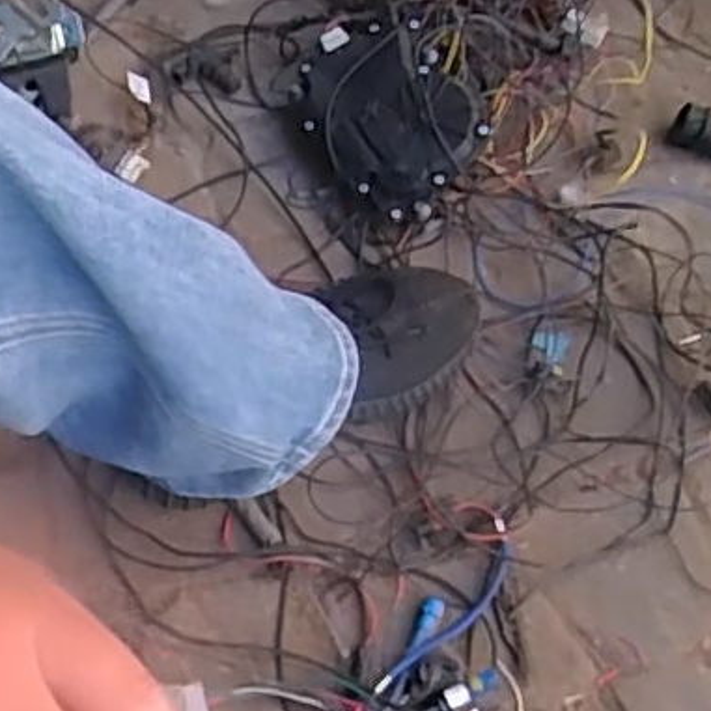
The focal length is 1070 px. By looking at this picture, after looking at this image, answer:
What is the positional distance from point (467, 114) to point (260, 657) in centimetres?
41.1

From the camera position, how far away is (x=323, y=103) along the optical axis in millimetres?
814

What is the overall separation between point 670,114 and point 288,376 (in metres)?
0.478

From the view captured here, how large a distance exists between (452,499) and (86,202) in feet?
1.258

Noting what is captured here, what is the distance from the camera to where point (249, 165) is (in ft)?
2.736

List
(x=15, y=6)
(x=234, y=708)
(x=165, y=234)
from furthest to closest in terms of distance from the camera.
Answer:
(x=15, y=6) > (x=234, y=708) > (x=165, y=234)

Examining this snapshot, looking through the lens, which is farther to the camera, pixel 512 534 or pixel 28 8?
pixel 28 8

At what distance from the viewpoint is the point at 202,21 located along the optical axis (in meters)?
0.902

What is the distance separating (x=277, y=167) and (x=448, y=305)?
0.202 meters

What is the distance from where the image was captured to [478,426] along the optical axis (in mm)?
756

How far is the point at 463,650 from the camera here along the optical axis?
684mm

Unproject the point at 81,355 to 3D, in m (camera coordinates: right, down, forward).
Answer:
(-0.129, 0.000, 0.495)

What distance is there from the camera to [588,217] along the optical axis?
0.816 meters

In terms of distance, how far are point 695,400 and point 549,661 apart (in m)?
0.212

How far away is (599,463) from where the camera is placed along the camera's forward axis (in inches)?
29.14

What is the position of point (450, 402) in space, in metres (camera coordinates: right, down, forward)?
(0.066, 0.032, 0.762)

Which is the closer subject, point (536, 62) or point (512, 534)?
point (512, 534)

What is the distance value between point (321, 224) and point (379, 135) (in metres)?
0.084

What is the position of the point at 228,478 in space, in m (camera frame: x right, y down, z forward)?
(-0.074, 0.071, 0.623)

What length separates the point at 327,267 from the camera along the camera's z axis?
31.94 inches

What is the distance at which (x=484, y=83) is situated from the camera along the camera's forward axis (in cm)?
84.1

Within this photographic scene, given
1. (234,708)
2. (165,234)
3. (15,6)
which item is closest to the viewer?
(165,234)

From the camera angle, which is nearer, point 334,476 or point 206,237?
point 206,237
